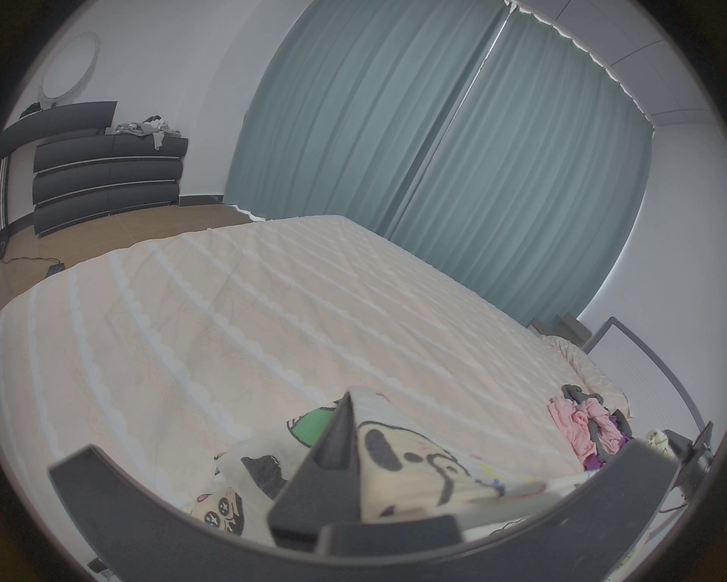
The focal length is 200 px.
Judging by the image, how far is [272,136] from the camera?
127.0 cm

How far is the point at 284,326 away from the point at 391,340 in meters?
0.175

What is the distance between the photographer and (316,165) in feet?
4.249

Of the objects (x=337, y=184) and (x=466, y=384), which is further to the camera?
(x=337, y=184)

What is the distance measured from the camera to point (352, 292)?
0.402m

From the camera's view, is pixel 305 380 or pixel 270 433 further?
pixel 305 380

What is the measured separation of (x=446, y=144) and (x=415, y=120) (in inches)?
10.03

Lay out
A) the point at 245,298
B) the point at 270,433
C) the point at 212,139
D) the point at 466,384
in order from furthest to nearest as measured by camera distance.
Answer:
1. the point at 212,139
2. the point at 466,384
3. the point at 245,298
4. the point at 270,433

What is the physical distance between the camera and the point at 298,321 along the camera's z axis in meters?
0.269

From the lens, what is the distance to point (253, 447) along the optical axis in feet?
0.388

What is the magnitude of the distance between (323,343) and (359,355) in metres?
0.054

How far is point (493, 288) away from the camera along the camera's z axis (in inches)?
49.71

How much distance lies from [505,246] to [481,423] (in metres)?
1.302

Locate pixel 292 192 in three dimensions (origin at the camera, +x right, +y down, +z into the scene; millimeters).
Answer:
(-564, -787, 1427)

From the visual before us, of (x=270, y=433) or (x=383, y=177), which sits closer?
(x=270, y=433)

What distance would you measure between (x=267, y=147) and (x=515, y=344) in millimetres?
2089

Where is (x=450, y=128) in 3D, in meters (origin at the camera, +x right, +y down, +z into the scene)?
(0.556, -1.030, 0.960)

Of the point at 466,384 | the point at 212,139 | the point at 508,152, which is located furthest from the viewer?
the point at 212,139

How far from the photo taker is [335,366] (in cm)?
23.0

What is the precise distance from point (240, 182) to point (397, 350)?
79.26 inches

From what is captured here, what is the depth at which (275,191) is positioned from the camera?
1.462 meters

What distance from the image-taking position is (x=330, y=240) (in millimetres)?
622

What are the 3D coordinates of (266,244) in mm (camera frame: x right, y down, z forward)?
(-218, -104, 413)
